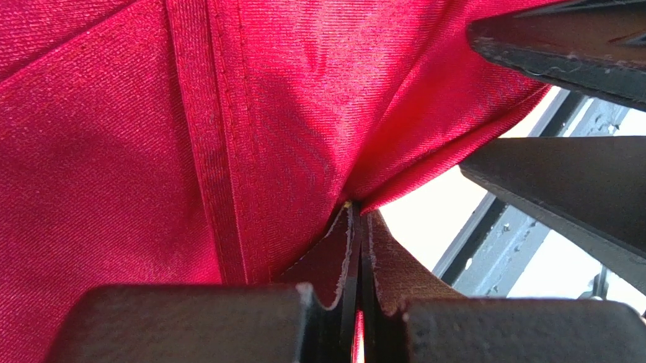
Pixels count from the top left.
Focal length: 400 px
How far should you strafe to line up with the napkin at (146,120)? left: 4.7 cm
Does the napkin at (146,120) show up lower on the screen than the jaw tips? no
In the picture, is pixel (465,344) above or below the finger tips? below
